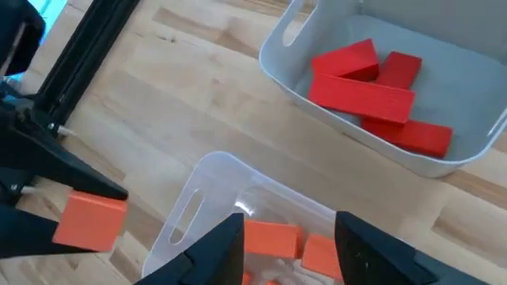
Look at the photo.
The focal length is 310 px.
Input: Looking down the gripper's axis, how far ahead of the tips is the white tray at <286, 70>? Give it in centimetres. Number only.
Output: 24.1
Input: Are you pointing at the white tray at <286, 70> closely enough that the miss is under 2 centimetres?
Output: No.
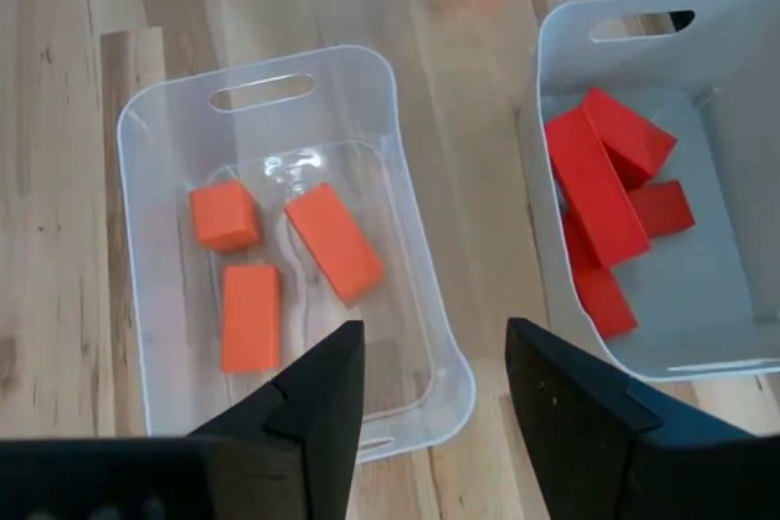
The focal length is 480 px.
Input: Looking down the gripper's axis, how far ahead of the tips is the grey bin at <777, 50>? Give it in centimetres. Number only.
Output: 18.9
